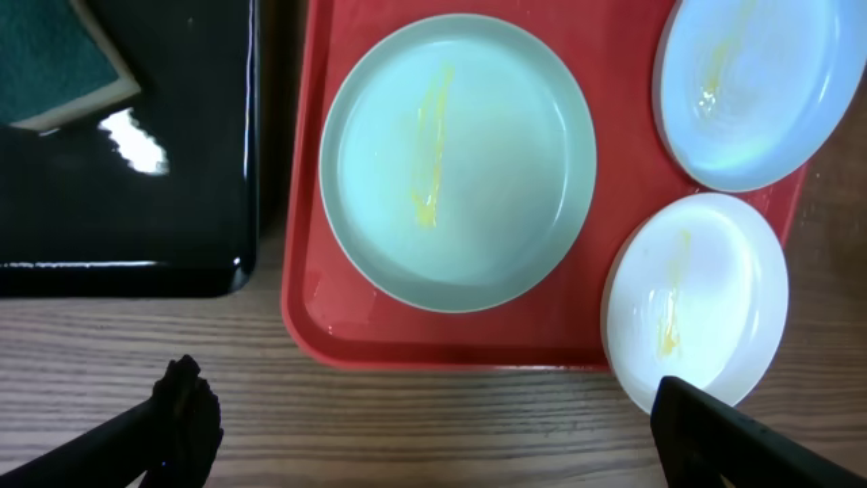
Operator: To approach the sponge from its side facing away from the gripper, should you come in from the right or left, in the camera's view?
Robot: left
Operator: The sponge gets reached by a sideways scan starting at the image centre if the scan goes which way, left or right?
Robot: left
